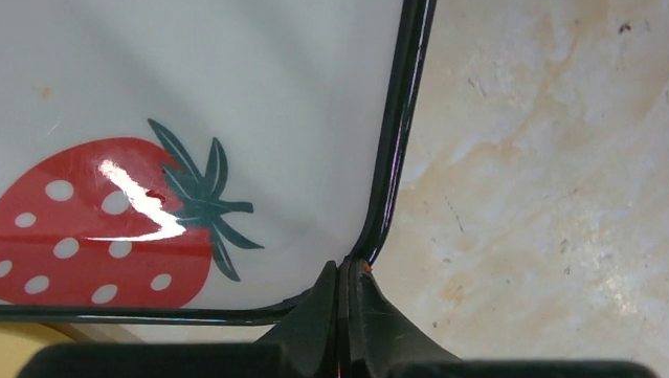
Between the tray located at (402, 117) and point (386, 293), the one lying at greater depth is point (386, 293).
From where the picture was taken, point (642, 202) is about 175 mm away.
Point (273, 123) is at a depth of 143 mm.
Out of point (495, 354) and point (107, 202), closest to the camera is point (107, 202).
Looking at point (15, 49) and point (663, 189), what sits nearer the lens is point (15, 49).
The distance separating point (107, 202) and the tray located at (402, 117) is roughly 99 mm.
A string stretched from point (495, 354) to point (642, 202) would measure 88 mm.
